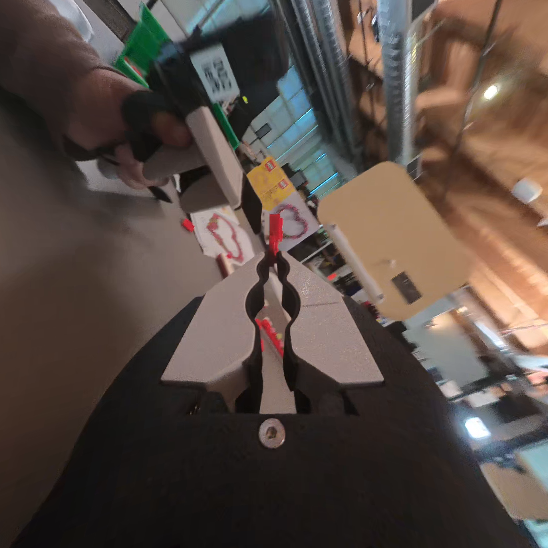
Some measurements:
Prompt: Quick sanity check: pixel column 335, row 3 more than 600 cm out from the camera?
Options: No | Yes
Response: No

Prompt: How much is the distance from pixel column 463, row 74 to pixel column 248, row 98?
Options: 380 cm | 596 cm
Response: 380 cm

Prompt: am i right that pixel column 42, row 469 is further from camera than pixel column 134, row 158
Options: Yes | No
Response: No

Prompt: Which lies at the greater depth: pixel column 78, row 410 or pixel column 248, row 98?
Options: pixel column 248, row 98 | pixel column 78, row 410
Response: pixel column 248, row 98

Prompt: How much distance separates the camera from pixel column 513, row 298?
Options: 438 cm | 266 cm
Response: 438 cm

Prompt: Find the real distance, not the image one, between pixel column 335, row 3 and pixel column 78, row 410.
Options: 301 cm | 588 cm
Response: 588 cm

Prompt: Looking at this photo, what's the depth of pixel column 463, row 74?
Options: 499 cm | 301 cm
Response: 301 cm

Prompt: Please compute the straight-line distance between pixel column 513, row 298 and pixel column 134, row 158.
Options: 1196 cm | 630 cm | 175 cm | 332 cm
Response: 630 cm

